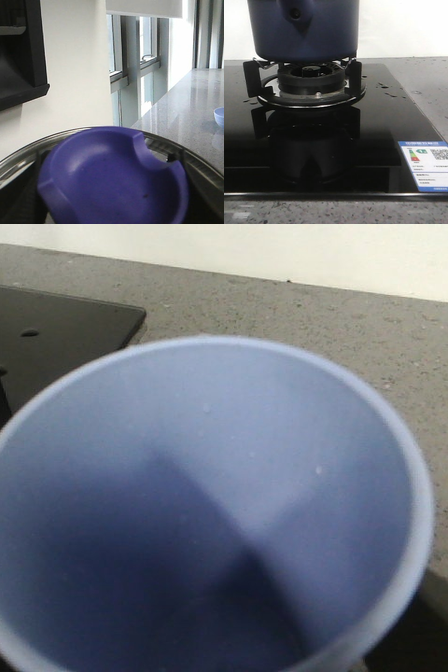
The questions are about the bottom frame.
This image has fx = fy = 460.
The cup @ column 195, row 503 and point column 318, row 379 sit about 5.4 cm from each other.
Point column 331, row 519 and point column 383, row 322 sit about 31.2 cm from each other.
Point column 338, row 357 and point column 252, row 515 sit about 23.0 cm from each other.
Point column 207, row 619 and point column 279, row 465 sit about 6.1 cm from each other.
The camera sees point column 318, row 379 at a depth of 9.1 cm.
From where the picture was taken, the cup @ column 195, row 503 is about 12.8 cm away.
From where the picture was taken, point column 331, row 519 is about 10.1 cm away.
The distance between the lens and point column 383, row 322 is 37.1 cm.
